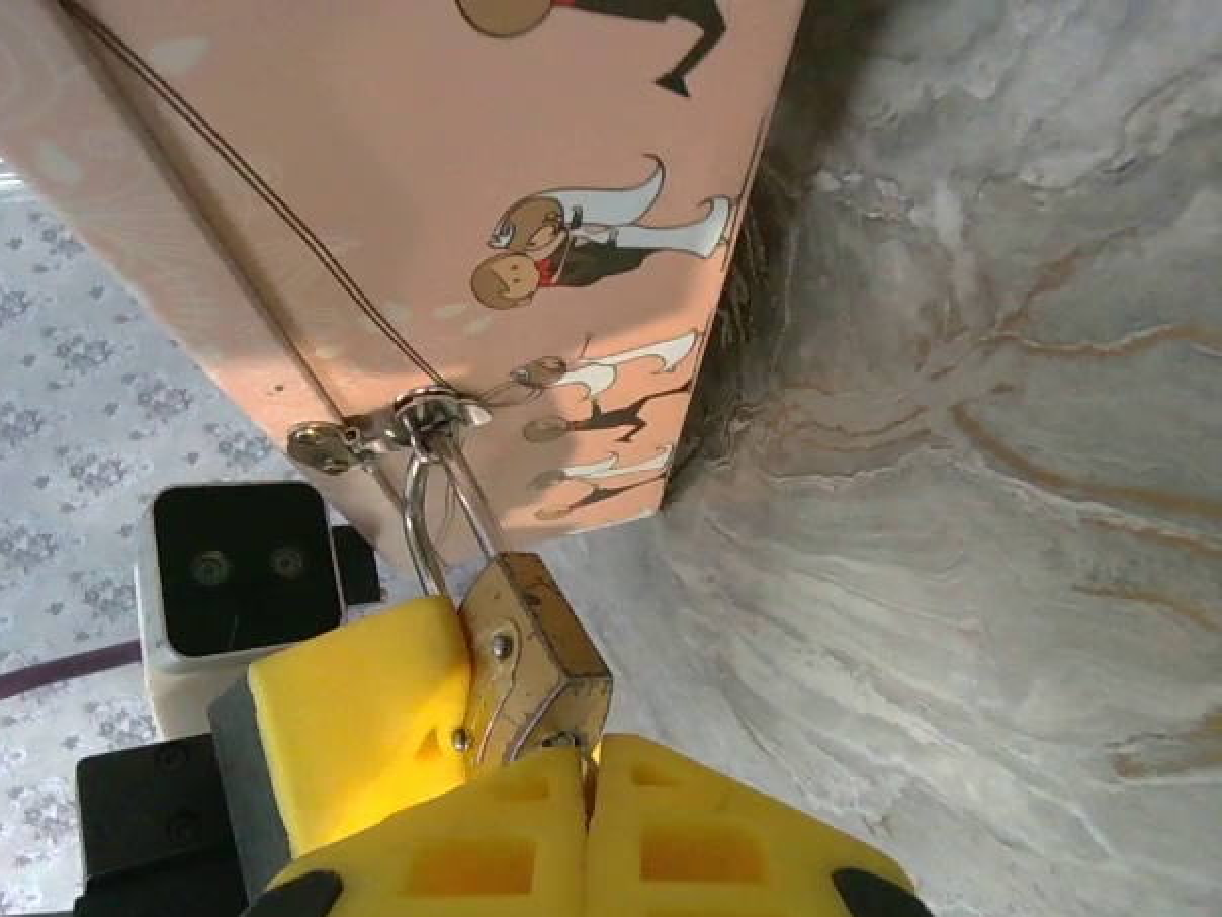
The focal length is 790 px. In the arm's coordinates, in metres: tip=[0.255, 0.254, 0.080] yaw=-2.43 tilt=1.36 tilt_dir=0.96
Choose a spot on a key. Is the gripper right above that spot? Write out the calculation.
Key: pixel (591, 774)
Going straight down, the gripper lands at: (1059, 680)
Error right in the image ≈ 0.005 m (measured parallel to the ground, though from here the point appears left of the landing spot)
Error up in the image ≈ 0.010 m (measured parallel to the ground, though from here the point appears below the landing spot)
Image right, in the arm's axes = (cos(yaw), sin(yaw)) = (cos(-2.43), sin(-2.43)) = (-0.757, -0.653)
Image up, in the arm's axes = (-sin(yaw), cos(yaw)) = (0.653, -0.757)
Move = error right × image right + error up × image up = 0.005 × (-0.757, -0.653) + 0.010 × (0.653, -0.757) = (0.003, -0.011) m
Goal = tip + move = (0.255, 0.254) + (0.003, -0.011) = (0.258, 0.243) m
Distance to move = √(0.003² + (-0.011)²) = 0.011 m
Lined up (within 0.02 m)? 0.011 < 0.02, so yes
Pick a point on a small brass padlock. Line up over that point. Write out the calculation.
Small brass padlock: pixel (527, 660)
Going straight down, the gripper lands at: (1059, 680)
Error right in the image ≈ -0.017 m
Error up in the image ≈ 0.004 m
Image right, in the arm's axes = (cos(yaw), sin(yaw)) = (cos(-2.43), sin(-2.43)) = (-0.757, -0.653)
Image up, in the arm's axes = (-sin(yaw), cos(yaw)) = (0.653, -0.757)
Move = error right × image right + error up × image up = -0.017 × (-0.757, -0.653) + 0.004 × (0.653, -0.757) = (0.015, 0.008) m
Goal = tip + move = (0.255, 0.254) + (0.015, 0.008) = (0.270, 0.262) m
Distance to move = √(0.015² + 0.008²) = 0.017 m
Already lined up (within 0.02 m)? 0.017 < 0.02, so yes
